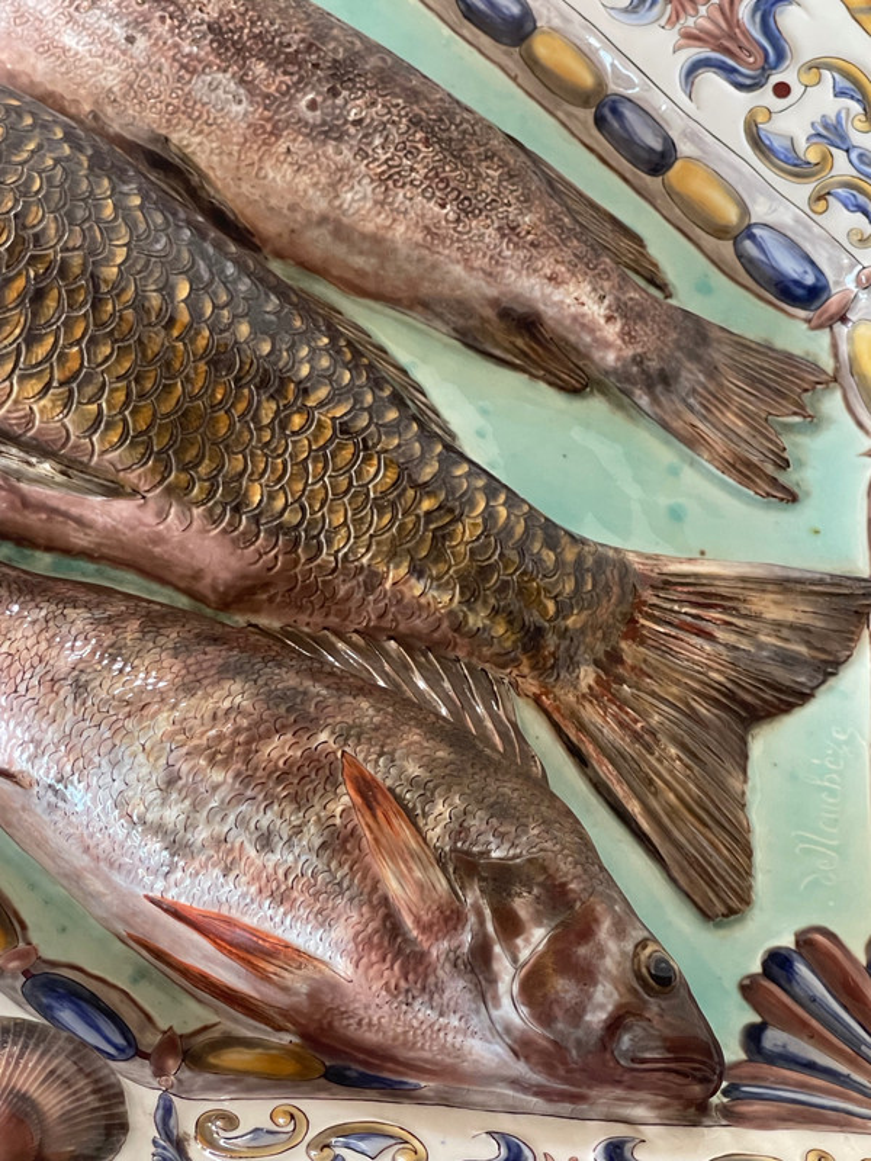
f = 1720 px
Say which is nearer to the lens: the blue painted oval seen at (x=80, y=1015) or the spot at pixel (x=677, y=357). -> the blue painted oval seen at (x=80, y=1015)
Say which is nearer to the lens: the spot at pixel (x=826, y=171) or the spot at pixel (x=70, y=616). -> the spot at pixel (x=70, y=616)
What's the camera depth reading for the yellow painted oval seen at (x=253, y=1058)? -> 445 millimeters
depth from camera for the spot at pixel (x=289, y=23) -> 497 millimeters
